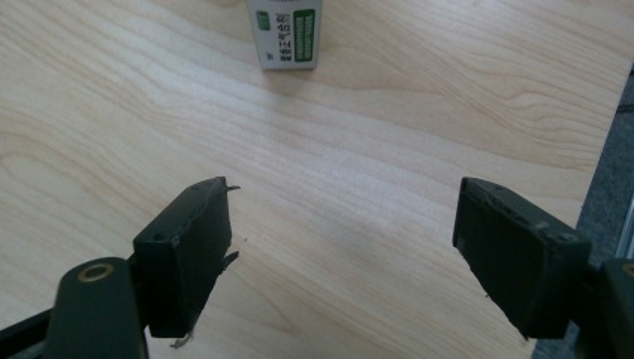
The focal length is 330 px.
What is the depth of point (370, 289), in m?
0.15
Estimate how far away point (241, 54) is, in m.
0.16
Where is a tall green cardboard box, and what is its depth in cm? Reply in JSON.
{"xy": [284, 18], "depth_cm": 12.5}
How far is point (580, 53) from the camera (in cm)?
17.9
